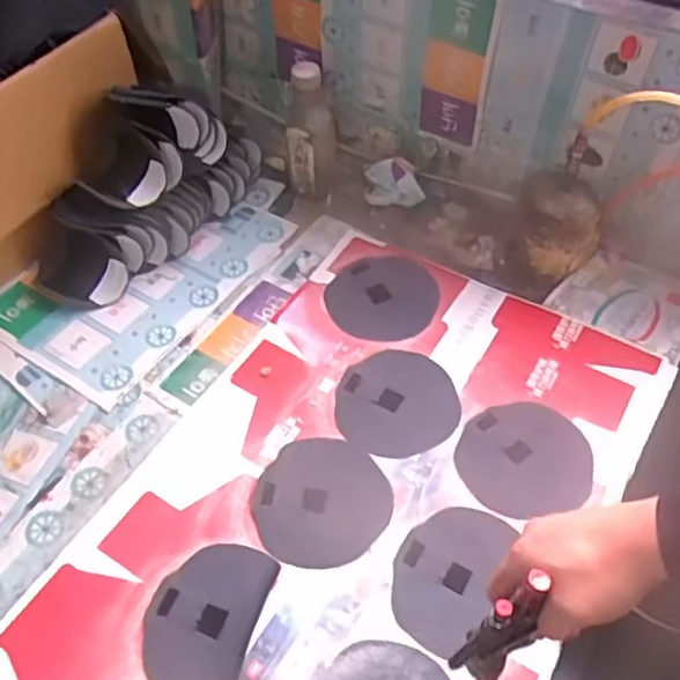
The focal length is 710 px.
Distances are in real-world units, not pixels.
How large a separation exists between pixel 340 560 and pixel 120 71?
72.9cm

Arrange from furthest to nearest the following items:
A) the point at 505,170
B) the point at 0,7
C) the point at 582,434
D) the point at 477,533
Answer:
the point at 505,170
the point at 0,7
the point at 582,434
the point at 477,533

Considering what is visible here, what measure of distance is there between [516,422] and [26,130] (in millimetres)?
716

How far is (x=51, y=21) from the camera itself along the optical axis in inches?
37.09

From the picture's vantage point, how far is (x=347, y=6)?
1029 mm

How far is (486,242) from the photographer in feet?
3.358

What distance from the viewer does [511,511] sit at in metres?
0.753

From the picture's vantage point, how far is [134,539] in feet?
2.449

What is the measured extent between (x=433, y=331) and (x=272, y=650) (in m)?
0.439

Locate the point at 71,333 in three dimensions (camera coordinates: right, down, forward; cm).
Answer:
(-35.8, -0.8, 94.4)

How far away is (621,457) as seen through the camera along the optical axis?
0.800m

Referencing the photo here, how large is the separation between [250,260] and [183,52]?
361mm

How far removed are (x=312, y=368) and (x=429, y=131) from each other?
44.4cm

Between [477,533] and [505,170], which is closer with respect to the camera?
[477,533]

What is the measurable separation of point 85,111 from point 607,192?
0.729 meters

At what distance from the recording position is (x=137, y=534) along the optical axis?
750 millimetres

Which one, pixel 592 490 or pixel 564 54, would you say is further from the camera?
pixel 564 54

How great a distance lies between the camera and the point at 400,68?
1.039 metres

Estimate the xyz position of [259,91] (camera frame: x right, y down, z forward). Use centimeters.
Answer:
(-14.1, -43.5, 124.2)

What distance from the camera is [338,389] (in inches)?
34.14

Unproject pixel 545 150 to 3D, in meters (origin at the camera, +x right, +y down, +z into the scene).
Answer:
(0.292, -0.269, 1.008)

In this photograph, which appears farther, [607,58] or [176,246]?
[176,246]

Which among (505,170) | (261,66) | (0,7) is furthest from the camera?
(261,66)
